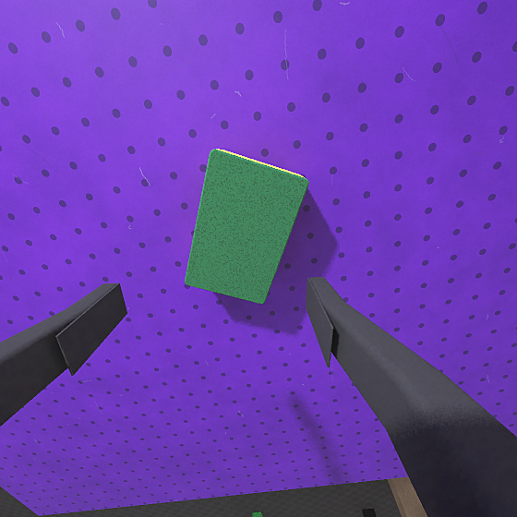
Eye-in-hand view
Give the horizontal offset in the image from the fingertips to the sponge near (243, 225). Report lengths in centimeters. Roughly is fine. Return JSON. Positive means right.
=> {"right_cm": 1}
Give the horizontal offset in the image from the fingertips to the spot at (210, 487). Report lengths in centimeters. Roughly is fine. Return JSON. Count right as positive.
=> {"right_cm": -5}
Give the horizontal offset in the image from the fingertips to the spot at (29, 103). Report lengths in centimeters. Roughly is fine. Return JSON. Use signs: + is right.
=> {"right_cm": -13}
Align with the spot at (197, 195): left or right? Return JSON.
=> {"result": "left"}
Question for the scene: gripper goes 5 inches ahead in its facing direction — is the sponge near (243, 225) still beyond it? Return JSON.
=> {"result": false}
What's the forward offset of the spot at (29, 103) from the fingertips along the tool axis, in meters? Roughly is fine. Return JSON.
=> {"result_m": 0.09}
